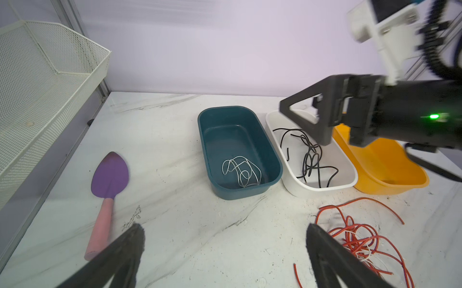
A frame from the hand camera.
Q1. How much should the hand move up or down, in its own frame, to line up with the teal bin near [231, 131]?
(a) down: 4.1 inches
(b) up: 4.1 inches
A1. (a)

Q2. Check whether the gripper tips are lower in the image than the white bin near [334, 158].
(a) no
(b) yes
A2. (b)

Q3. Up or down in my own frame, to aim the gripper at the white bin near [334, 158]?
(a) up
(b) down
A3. (b)

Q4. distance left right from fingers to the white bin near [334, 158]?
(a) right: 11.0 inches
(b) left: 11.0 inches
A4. (a)

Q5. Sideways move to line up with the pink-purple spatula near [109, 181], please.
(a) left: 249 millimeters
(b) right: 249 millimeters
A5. (a)

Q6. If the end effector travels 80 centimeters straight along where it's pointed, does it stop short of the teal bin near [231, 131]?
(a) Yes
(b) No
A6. (b)

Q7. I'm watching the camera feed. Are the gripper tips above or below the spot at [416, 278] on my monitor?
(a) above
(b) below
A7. (a)

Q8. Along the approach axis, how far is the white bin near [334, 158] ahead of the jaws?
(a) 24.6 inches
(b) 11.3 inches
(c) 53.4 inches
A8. (b)

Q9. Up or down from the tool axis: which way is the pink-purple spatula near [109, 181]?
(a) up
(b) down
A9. (b)

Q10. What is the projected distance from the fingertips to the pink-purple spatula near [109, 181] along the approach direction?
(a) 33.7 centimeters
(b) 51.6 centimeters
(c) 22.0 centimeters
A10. (c)

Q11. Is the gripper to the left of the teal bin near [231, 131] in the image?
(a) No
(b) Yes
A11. (b)

